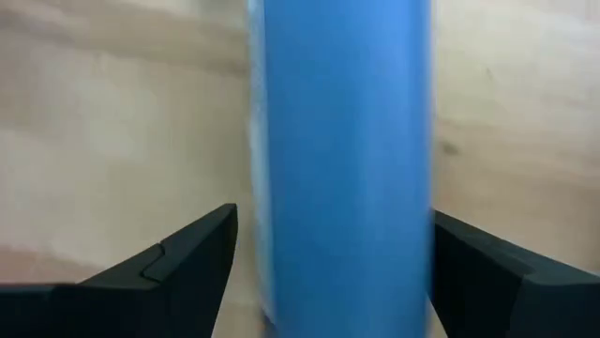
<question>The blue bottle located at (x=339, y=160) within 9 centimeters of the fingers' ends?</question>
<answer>yes</answer>
